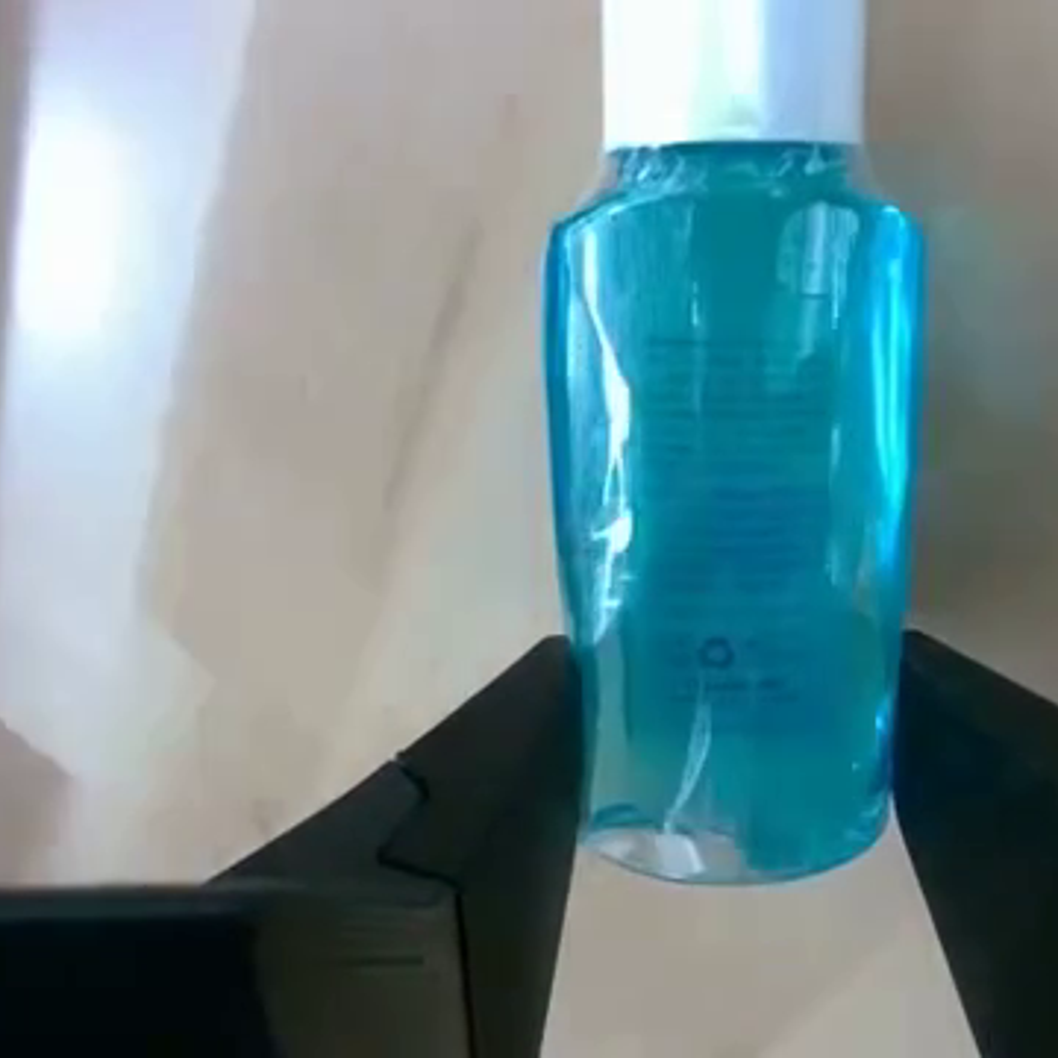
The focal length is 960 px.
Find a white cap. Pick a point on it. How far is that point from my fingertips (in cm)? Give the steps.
Where the fingertips would meet: pixel (750, 686), depth: about 10.9 cm
White cap: pixel (733, 72), depth: about 7.9 cm
Forward = object depth - fingertip depth = 7.9 - 10.9 = -3.0 cm
Right of the fingertips: about -0.4 cm
Down from the fingertips: about -5.6 cm
Total distance = sqrt(forward^2 + right^2 + down^2) = sqrt((-3.0)^2 + (-0.4)^2 + (-5.6)^2) = 6.4 cm
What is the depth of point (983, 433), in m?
0.103
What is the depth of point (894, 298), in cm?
8.5
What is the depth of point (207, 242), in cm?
13.0
